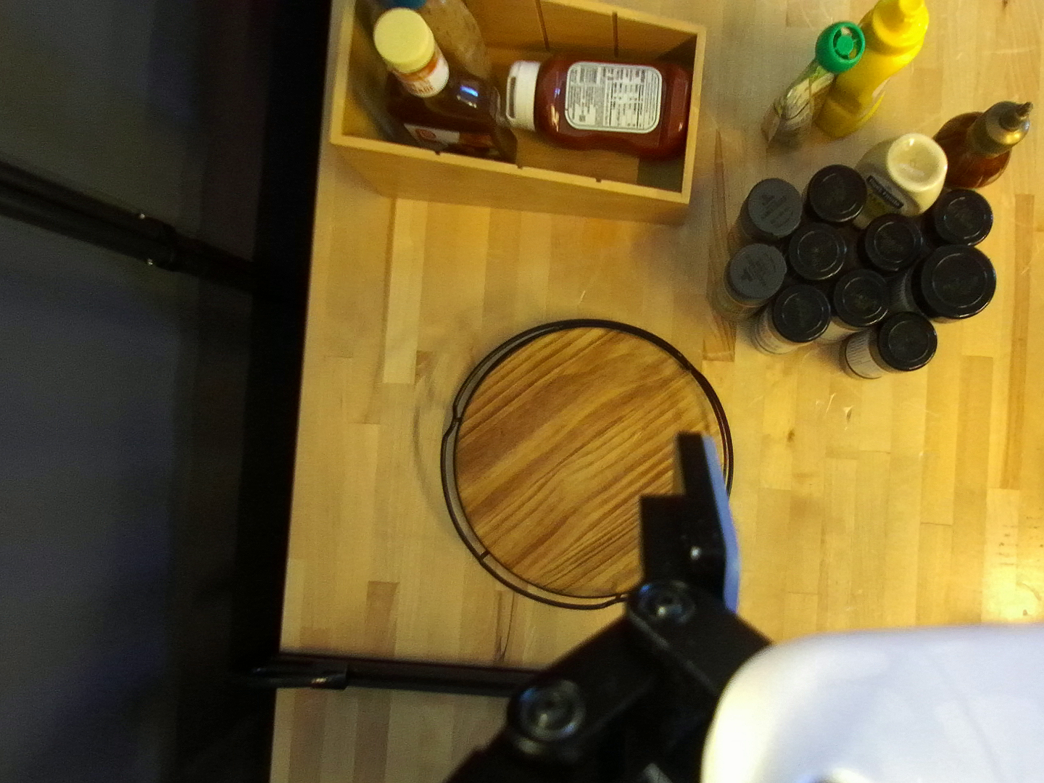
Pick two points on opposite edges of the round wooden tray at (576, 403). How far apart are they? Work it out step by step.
Real size ≈ 24.5 cm
Opposite edges: (476, 556), (677, 351)
Apparent size = √((677 - 476)² + (556 - 351)²) = 287 px
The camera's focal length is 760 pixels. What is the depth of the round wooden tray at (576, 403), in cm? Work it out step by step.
Depth = focal length · real size / apparent size = 760 · 24.5 / 287 = 64.9 cm
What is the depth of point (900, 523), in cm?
66.6
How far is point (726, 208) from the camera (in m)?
0.675
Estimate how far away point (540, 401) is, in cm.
64.9
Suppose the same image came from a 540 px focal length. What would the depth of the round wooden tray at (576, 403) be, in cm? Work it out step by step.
Depth = focal length · real size / apparent size = 540 · 24.5 / 287 = 46.1 cm
